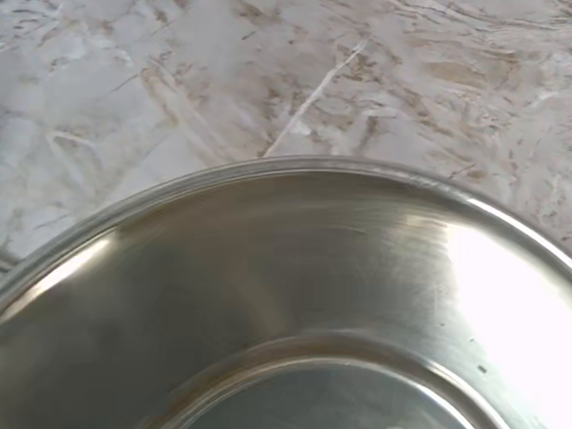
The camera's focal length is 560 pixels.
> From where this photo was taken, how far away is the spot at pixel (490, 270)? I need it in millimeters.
224 millimeters.
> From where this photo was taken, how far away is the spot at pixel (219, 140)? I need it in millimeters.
480 millimeters.
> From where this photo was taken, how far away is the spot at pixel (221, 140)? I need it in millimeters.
478 millimeters.
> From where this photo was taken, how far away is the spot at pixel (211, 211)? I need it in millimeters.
243 millimeters.
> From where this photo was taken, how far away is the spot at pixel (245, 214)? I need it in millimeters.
247 millimeters.
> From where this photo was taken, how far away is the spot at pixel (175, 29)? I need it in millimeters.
567 millimeters.
